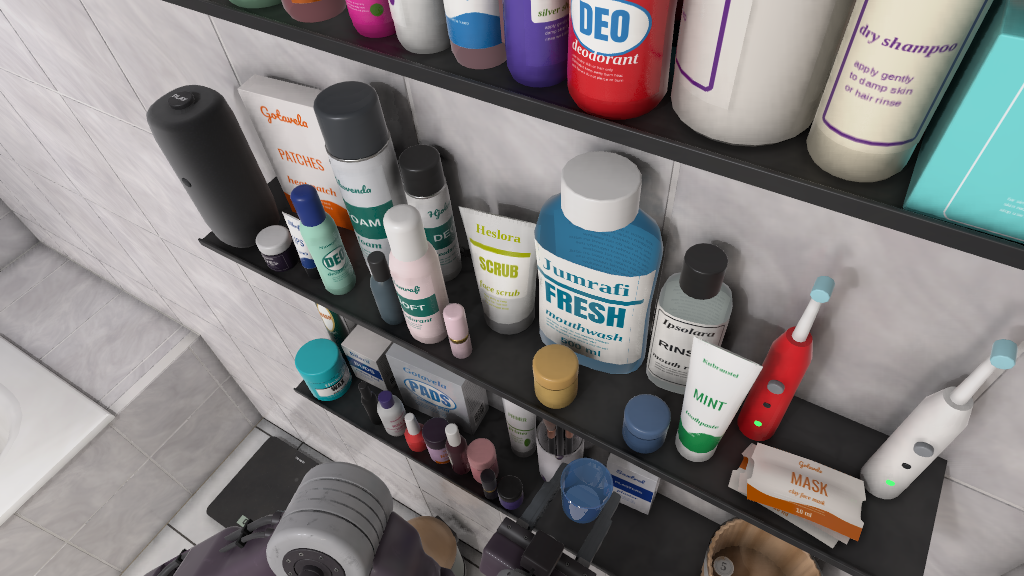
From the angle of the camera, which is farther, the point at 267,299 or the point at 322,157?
the point at 267,299

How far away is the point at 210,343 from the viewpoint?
1699 millimetres

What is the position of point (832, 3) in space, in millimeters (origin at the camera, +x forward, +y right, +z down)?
(246, 121, -108)

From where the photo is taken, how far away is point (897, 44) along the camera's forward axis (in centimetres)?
23.0

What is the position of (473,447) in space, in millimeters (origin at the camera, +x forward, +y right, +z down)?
(861, -51, 212)

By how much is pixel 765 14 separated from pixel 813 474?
39.4 cm

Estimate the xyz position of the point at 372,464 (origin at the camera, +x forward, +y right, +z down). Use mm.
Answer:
(1688, -363, 459)

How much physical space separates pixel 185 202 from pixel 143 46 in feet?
1.122

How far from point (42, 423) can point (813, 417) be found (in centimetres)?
167.8

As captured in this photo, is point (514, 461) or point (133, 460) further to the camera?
point (133, 460)

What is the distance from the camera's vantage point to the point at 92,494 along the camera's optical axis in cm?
158.0

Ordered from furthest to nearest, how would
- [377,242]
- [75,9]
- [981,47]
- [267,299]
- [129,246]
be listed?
[129,246] → [267,299] → [75,9] → [377,242] → [981,47]

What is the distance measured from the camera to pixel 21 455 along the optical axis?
147.3 cm

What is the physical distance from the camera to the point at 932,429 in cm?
43.6

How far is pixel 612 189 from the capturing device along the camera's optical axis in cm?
45.3

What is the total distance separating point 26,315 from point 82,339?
0.705ft

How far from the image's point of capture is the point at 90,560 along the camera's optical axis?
5.420 feet

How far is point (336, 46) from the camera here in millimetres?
375

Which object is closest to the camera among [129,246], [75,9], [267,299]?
[75,9]

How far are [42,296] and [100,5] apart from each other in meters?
1.392

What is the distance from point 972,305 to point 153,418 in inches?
69.35

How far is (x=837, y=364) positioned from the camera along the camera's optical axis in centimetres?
52.5

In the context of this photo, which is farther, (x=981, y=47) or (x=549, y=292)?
(x=549, y=292)
